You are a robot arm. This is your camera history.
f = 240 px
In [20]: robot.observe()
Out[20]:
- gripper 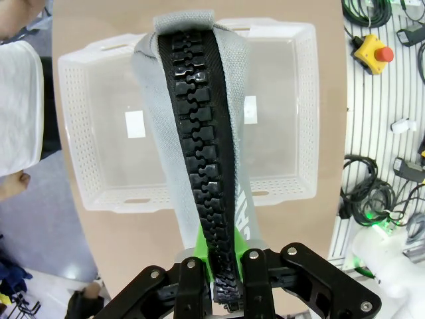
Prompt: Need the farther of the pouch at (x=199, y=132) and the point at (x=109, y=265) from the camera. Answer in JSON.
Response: {"estimate": "point at (x=109, y=265)"}

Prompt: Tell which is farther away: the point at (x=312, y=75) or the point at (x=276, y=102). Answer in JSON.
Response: {"estimate": "point at (x=276, y=102)"}

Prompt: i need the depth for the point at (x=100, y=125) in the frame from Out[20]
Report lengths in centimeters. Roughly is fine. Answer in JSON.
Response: {"estimate_cm": 44}

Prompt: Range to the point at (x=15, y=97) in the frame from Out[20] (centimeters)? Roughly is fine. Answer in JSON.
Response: {"estimate_cm": 45}

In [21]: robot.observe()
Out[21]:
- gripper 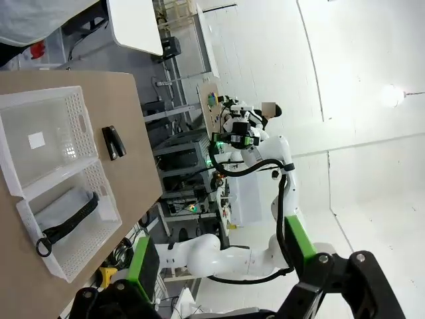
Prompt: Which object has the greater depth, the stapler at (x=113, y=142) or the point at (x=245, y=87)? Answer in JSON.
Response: {"estimate": "point at (x=245, y=87)"}

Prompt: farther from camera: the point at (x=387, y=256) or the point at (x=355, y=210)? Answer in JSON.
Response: {"estimate": "point at (x=355, y=210)"}

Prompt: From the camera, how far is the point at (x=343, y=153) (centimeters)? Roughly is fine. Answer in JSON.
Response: {"estimate_cm": 335}

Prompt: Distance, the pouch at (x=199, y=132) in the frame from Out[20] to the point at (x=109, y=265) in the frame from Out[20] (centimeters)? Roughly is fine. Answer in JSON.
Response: {"estimate_cm": 56}

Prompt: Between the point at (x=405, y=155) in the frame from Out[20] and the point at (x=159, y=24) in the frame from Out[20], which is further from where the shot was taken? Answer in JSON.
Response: {"estimate": "point at (x=405, y=155) in the frame from Out[20]"}

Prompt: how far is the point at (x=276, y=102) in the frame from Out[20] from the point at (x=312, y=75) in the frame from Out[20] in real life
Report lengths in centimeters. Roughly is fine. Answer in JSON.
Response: {"estimate_cm": 10}

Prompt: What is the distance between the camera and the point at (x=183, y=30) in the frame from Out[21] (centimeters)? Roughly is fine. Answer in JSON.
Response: {"estimate_cm": 338}

